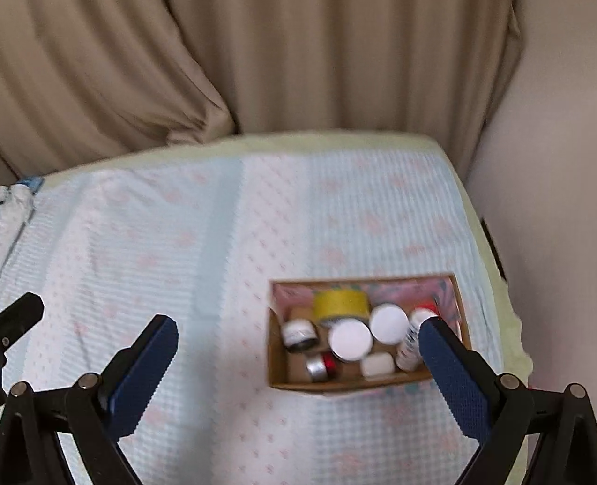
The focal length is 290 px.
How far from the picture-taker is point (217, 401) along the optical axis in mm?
445

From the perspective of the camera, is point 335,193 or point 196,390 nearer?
point 196,390

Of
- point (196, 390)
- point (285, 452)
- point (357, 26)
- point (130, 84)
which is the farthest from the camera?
point (130, 84)

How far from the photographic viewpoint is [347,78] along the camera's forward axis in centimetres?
75.5

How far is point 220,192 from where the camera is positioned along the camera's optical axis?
70.9 cm

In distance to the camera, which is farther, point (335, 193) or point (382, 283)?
point (335, 193)

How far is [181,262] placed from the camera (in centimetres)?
60.7

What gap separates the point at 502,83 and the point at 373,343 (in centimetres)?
78.1

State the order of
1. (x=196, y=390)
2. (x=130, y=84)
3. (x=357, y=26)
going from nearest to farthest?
(x=196, y=390) < (x=357, y=26) < (x=130, y=84)

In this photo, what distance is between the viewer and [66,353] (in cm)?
48.6

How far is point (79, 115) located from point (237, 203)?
739mm

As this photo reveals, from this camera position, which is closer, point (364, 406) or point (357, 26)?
point (364, 406)

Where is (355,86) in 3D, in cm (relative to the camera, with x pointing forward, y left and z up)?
(77.4, -17.5, 47.3)

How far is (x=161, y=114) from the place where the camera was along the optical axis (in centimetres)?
78.1

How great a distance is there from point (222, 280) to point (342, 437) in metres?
0.38

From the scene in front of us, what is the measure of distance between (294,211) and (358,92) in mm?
456

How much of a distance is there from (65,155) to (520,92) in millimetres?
1666

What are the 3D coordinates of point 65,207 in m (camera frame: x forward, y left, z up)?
(0.736, 0.790, 0.112)

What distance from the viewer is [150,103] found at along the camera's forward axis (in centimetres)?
75.0

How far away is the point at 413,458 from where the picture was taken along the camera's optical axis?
0.35m

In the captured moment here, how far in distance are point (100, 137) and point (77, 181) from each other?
187mm

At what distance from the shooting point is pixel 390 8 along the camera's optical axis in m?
0.54

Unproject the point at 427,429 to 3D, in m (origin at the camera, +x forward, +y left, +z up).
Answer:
(0.380, -0.220, -0.321)
